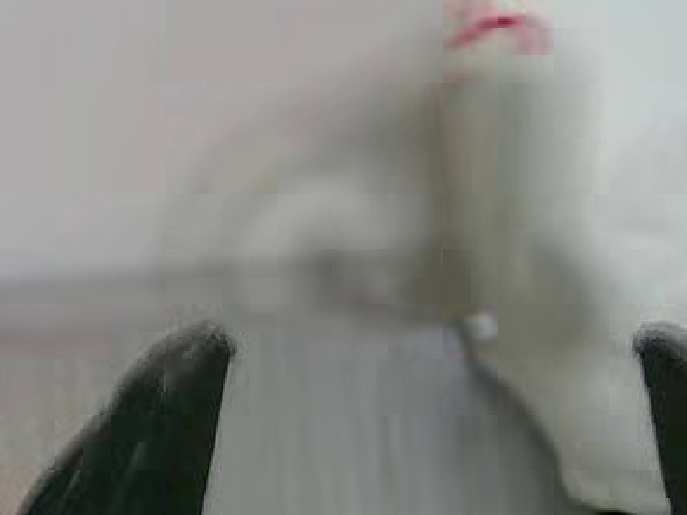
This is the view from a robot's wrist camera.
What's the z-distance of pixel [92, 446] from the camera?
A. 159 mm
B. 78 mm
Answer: B
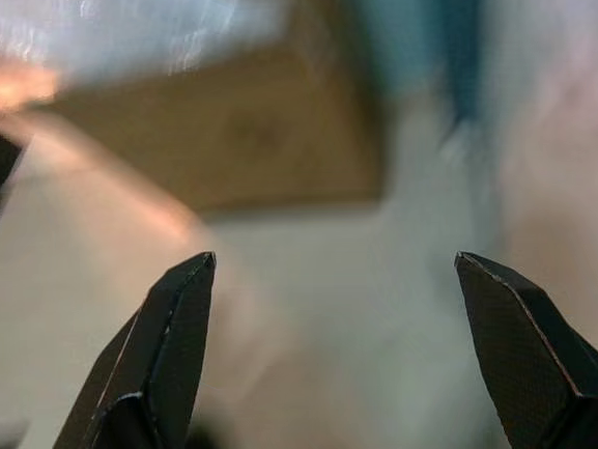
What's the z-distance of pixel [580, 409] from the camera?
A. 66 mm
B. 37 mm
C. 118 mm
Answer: A
